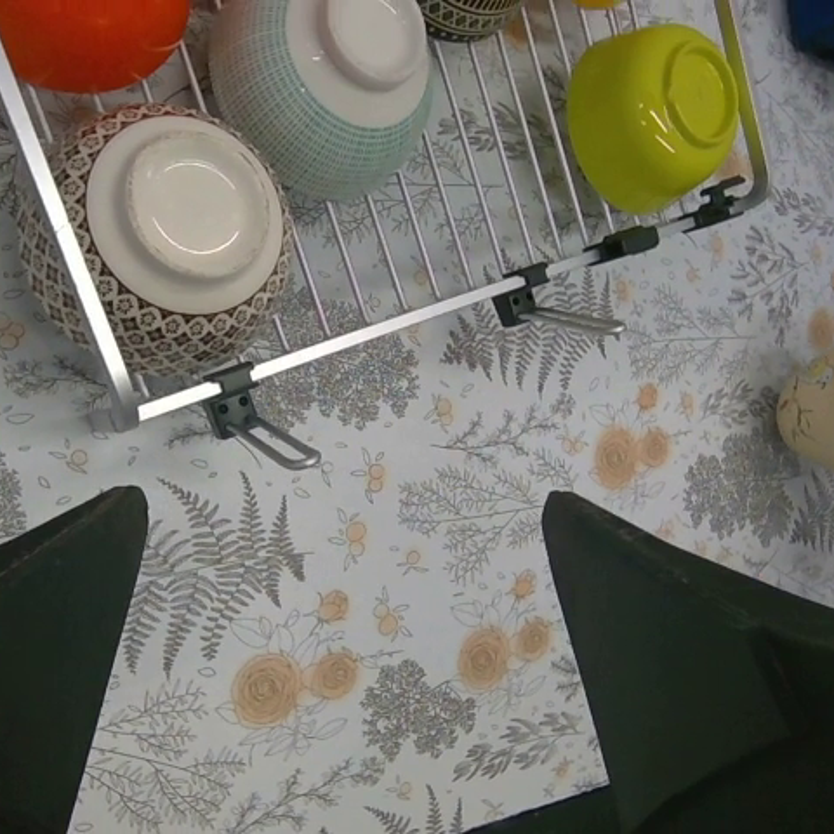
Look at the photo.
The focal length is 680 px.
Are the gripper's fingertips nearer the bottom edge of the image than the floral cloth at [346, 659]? No.
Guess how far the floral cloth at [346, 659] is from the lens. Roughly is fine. From where the picture was taken, the floral cloth at [346, 659] is about 15 in away.
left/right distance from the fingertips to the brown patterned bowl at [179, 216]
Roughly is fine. With respect to the gripper tips, the lateral displacement of the brown patterned bowl at [179, 216] is 2 in left.
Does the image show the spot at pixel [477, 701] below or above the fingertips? The spot at pixel [477, 701] appears below the fingertips in the image.
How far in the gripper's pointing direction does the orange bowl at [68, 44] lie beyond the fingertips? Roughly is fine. Along the gripper's pointing direction, the orange bowl at [68, 44] lies ahead of the fingertips by 7 in.
